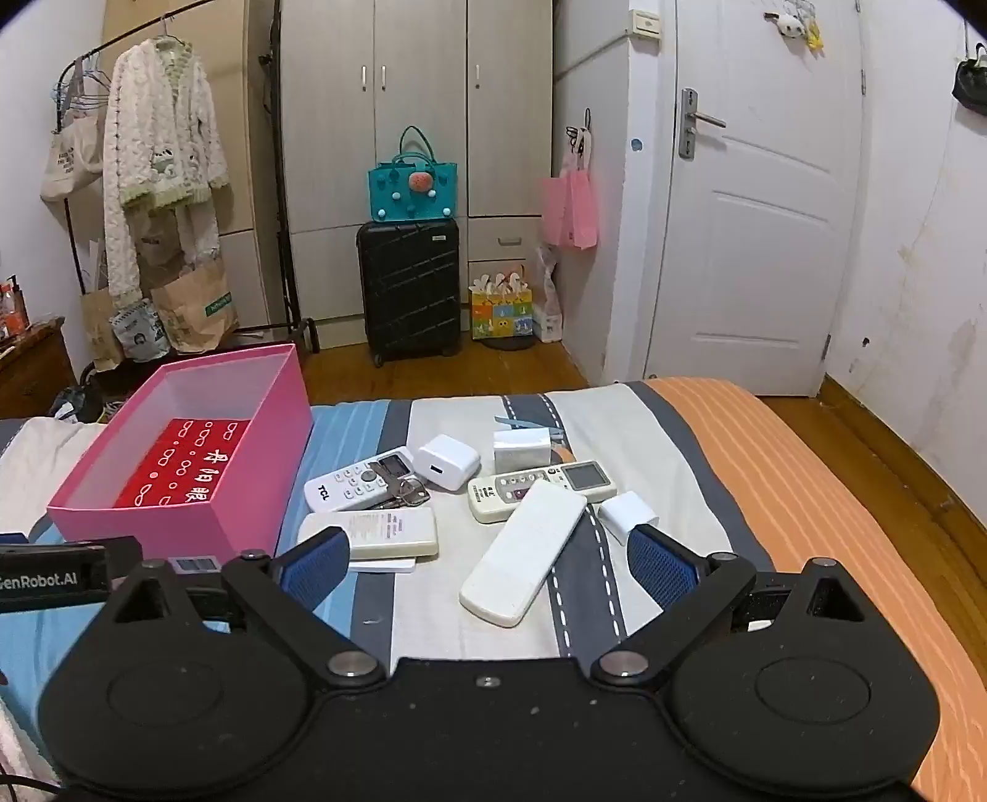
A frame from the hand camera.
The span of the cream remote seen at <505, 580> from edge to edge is 2 in.
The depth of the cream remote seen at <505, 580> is 13 in.
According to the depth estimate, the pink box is 11 in from the camera.
